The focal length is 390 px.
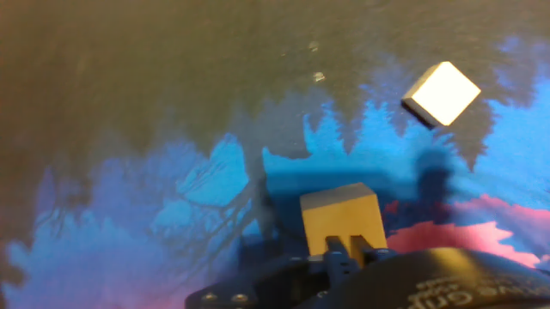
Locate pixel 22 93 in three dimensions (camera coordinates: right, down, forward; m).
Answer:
(-0.195, -0.047, 0.295)

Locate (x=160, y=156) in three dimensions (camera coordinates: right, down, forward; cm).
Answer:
(-9.1, 0.0, 29.4)

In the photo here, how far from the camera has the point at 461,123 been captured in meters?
0.28

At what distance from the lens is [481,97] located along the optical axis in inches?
11.03

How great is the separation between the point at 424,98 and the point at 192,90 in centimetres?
16.3

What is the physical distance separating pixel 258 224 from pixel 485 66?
0.659 ft

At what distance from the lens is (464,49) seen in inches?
10.91

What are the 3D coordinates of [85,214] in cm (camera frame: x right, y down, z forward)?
(-15.0, 4.5, 30.0)

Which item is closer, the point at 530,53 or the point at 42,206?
the point at 530,53

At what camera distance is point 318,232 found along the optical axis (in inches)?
9.57

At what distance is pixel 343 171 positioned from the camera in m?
0.29

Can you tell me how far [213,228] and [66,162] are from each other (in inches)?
4.83

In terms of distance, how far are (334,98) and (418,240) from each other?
12.4cm

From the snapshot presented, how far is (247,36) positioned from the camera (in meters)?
0.28

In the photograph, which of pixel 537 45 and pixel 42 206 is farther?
pixel 42 206

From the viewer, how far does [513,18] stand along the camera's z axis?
273 millimetres

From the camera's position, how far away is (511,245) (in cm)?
28.9

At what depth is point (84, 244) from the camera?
302mm

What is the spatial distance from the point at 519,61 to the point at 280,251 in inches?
8.68

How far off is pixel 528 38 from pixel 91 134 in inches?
12.79
